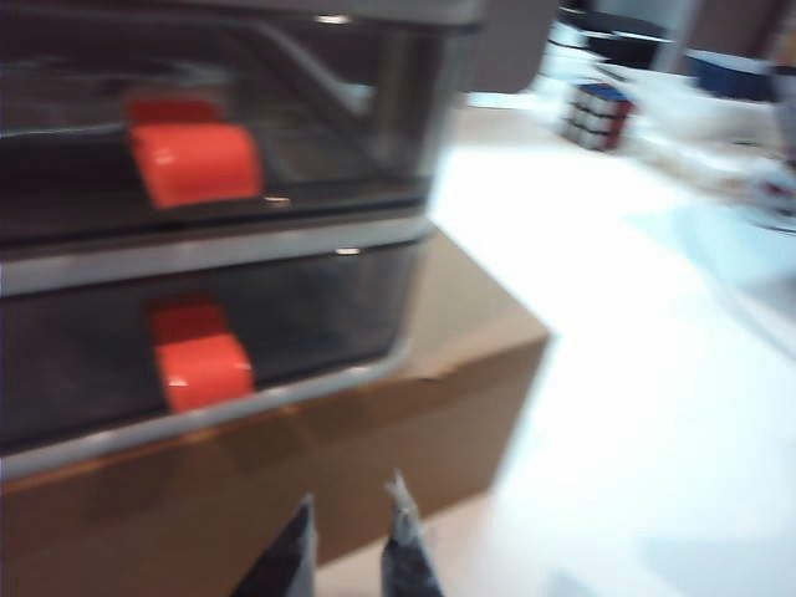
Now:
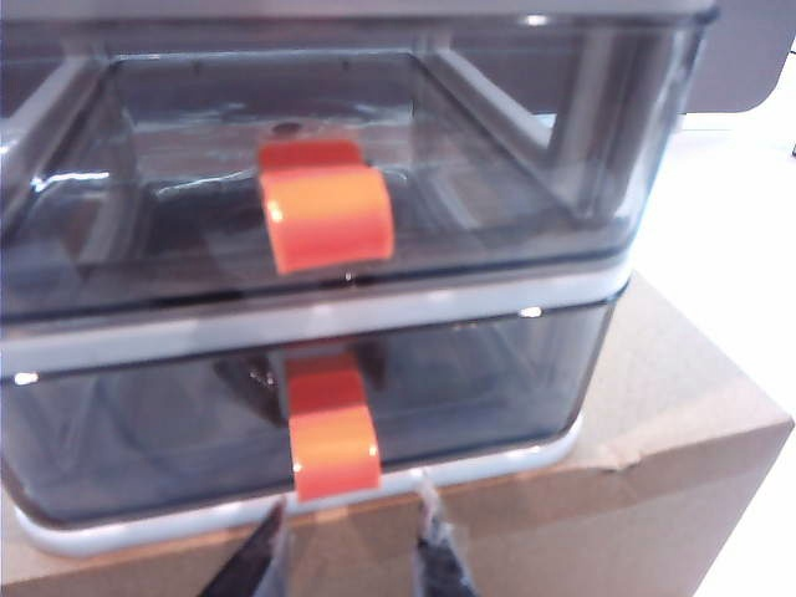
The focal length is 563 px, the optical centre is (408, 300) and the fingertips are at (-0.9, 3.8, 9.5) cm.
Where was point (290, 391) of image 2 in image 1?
[154, 325]
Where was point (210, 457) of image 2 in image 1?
[78, 391]
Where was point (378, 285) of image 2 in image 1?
[236, 225]
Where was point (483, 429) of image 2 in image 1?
[327, 352]
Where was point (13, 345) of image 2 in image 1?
out of view
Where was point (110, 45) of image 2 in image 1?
out of view
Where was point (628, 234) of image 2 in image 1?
[426, 188]
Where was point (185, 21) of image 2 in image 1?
out of view
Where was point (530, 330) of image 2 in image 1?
[360, 265]
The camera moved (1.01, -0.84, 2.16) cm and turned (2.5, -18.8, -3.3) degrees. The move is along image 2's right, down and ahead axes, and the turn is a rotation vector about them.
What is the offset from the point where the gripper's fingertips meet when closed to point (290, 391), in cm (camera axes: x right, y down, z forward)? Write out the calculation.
In image 1: (154, 325)
Lens distortion: small
With the camera's turn undone = (154, 325) rotated by (-2.5, 18.8, 3.3) degrees = (352, 338)
Disparity in x = 352 - 290 = 62 px
Pixels from centre = 352 - 408 = -56 px
Depth = (focal length · move right - pixels from centre · move ahead) / disparity = (563 · 1.01 - (-56) · 2.16) / 62 = (568.63 - (-120.96)) / 62 = 689.59 / 62 = 11.1 cm
Right of the camera = (x - centre x) · depth / focal length = (290 - 408) · 11.1 / 563 = -2.3 cm
Down from the camera = (y - centre y) · depth / focal length = (391 - 300) · 11.1 / 563 = 1.8 cm
Offset = (right, down, depth) - fingertips = (-2.3, 1.8, 11.1) - (-0.9, 3.8, 9.5) = (-1.4, -2.0, 1.6) cm
Would closing now pinch that exact spot? no
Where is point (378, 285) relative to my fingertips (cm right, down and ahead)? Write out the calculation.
In image 1: (236, 225)
Lens distortion: small
With the camera's turn undone = (236, 225) rotated by (-2.5, 18.8, 3.3) degrees = (430, 249)
Disparity in x = 430 - 378 = 52 px
Pixels from centre = 430 - 408 = 22 px
Depth = (focal length · move right - pixels from centre · move ahead) / disparity = (563 · 1.01 - 22 · 2.16) / 52 = (568.63 - 47.52) / 52 = 521.11 / 52 = 10.0 cm
Right of the camera = (x - centre x) · depth / focal length = (378 - 408) · 10.0 / 563 = -0.5 cm
Down from the camera = (y - centre y) · depth / focal length = (285 - 300) · 10.0 / 563 = -0.3 cm
Offset = (right, down, depth) - fingertips = (-0.5, -0.3, 10.0) - (-0.9, 3.8, 9.5) = (0.4, -4.1, 0.5) cm
Would closing now pinch that exact spot? no
